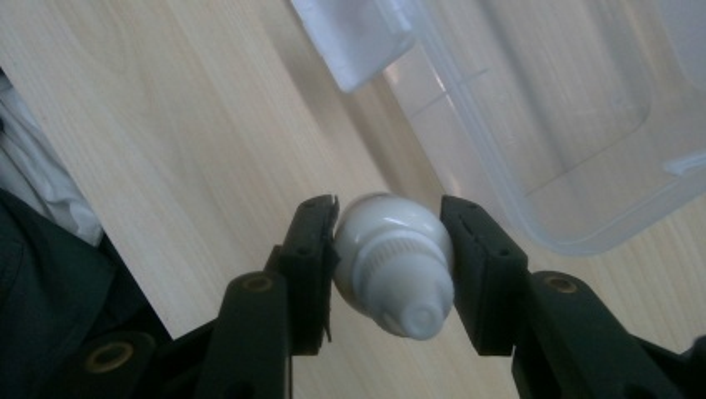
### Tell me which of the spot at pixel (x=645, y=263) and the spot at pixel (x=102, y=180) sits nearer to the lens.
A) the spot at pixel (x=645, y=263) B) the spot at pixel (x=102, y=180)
B

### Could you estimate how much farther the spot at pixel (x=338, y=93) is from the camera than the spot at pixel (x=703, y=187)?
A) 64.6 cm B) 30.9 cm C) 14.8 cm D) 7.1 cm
D

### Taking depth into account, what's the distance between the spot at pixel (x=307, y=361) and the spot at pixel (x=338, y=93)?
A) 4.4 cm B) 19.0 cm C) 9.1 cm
B

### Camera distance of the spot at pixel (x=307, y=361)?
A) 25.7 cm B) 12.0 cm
A

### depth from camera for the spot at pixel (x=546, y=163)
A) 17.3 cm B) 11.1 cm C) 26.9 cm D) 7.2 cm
C

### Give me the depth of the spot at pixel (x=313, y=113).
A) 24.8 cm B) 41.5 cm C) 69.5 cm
A

